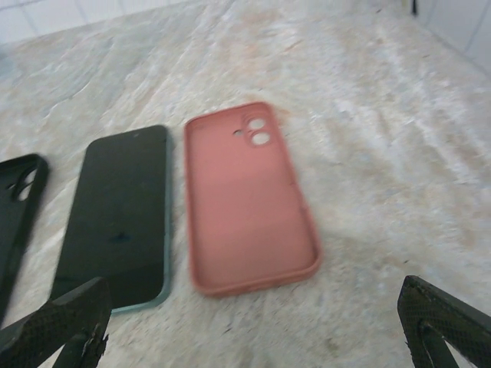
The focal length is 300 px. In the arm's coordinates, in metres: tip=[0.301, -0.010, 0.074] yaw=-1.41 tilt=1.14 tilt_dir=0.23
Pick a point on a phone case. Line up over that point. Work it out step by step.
Phone case: pixel (255, 239)
Spot straight below the gripper: (274, 341)
Offset right in the image: about -0.009 m
Offset up in the image: about 0.056 m
Image right, in the arm's axes = (cos(yaw), sin(yaw)) = (cos(-1.41), sin(-1.41)) = (0.160, -0.987)
Image up, in the arm's axes = (-sin(yaw), cos(yaw)) = (0.987, 0.160)
Move = offset right * image right + offset up * image up = -0.009 * (0.160, -0.987) + 0.056 * (0.987, 0.160) = (0.054, 0.018) m
Target = tip + move = (0.301, -0.010) + (0.054, 0.018) = (0.355, 0.008) m
Distance to move = sqrt(0.054^2 + 0.018^2) = 0.057 m
Lined up already (within 0.02 m)? 0.057 >= 0.02, so no
